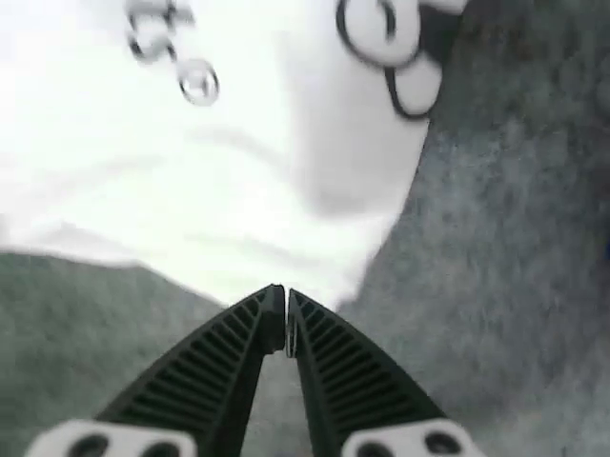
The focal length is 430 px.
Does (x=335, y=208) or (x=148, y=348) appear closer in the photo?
(x=335, y=208)

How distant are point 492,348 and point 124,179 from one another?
0.581 ft

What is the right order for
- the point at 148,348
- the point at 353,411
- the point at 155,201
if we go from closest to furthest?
the point at 353,411 < the point at 155,201 < the point at 148,348

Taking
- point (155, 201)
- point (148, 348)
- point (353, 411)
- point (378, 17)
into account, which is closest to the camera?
point (353, 411)

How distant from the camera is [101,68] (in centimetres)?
14.9

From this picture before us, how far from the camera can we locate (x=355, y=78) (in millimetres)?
149

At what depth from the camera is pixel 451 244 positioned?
0.583 feet

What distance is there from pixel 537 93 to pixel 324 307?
107 millimetres

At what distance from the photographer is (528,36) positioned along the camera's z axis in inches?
5.60

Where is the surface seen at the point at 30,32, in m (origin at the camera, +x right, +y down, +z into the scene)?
(-0.096, -0.066, 0.144)

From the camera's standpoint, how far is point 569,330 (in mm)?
196

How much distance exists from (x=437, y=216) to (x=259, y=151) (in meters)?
0.07

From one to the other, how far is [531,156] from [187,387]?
5.59 inches

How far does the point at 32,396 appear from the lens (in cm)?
21.8

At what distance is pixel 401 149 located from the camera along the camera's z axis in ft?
0.53

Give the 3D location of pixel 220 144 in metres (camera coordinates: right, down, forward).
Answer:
(-0.035, -0.032, 0.160)

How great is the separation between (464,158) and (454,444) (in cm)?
11.3

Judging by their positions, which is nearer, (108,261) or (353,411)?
(353,411)

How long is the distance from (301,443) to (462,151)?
6.73 inches

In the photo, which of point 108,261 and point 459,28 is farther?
point 108,261

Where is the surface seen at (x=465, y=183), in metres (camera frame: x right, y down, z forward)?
(0.058, -0.018, 0.166)

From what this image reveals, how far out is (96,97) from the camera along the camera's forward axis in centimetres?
15.3

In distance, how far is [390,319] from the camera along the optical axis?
195mm
